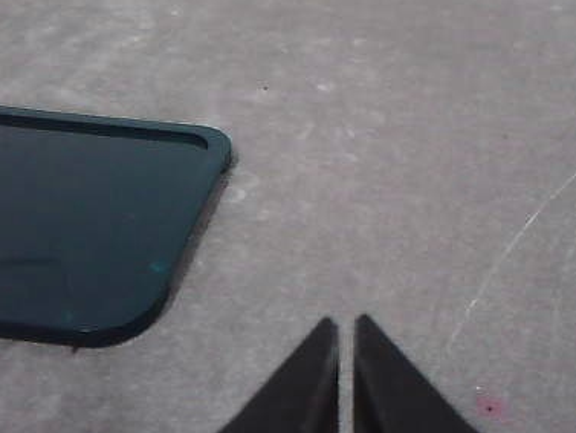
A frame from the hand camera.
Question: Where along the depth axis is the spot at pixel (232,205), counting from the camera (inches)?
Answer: The depth is 13.9 inches.

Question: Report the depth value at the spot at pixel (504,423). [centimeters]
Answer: Maybe 24.7 centimeters.

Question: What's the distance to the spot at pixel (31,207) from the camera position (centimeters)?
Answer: Looks like 34.2 centimeters.

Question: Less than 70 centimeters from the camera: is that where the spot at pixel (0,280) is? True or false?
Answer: True

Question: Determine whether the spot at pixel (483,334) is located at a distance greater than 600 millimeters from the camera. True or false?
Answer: False

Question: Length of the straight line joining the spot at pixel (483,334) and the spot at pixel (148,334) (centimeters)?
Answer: About 13.5 centimeters apart.

